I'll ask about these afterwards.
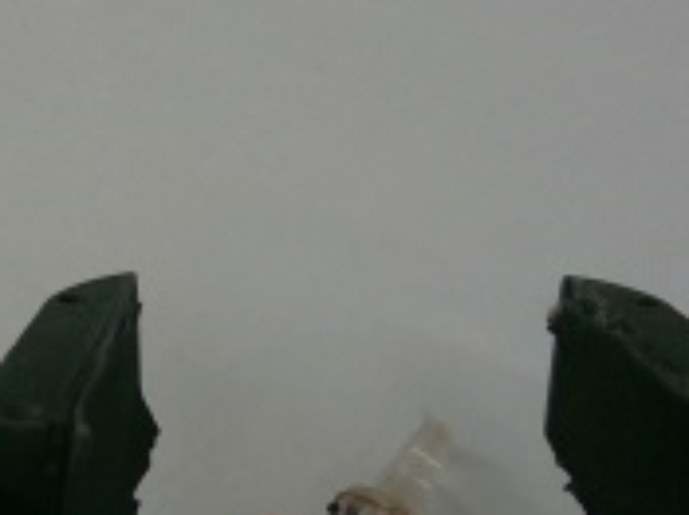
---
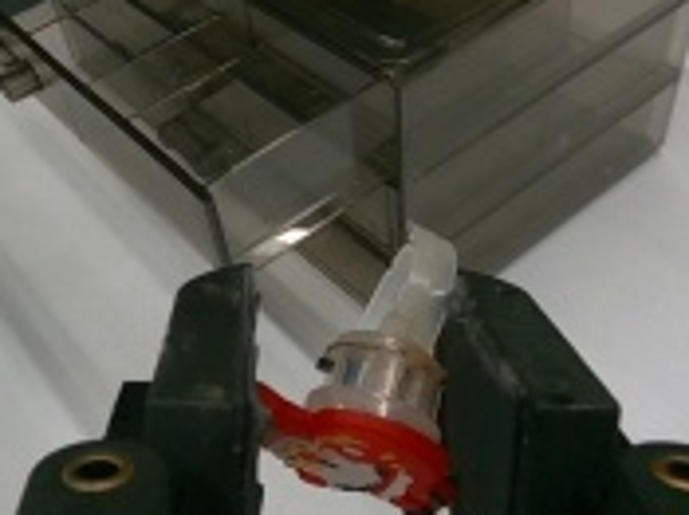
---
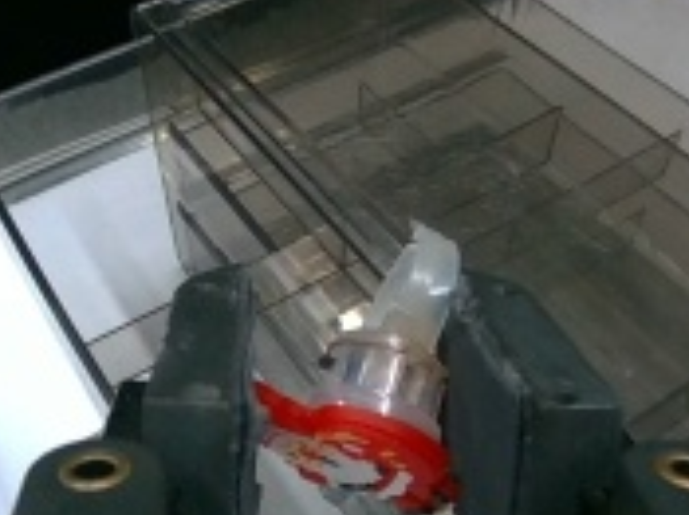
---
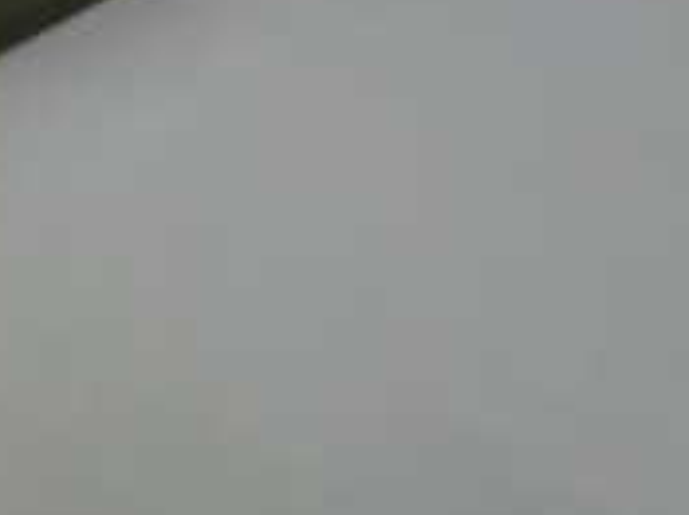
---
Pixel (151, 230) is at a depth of 9.9 inches.
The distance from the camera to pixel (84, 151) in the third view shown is 9.0 inches.
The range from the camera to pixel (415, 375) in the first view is 6.0 inches.
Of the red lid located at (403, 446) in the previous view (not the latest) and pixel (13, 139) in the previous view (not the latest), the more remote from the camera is pixel (13, 139) in the previous view (not the latest).
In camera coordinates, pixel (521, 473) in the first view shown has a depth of 5.6 inches.
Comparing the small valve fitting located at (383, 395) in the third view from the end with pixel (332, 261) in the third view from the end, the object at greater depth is pixel (332, 261) in the third view from the end.
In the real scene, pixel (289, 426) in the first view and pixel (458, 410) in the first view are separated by 1.2 inches, point to point.
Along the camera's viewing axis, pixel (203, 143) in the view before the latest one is 8.6 inches out.
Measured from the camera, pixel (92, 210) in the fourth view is 10.1 inches away.
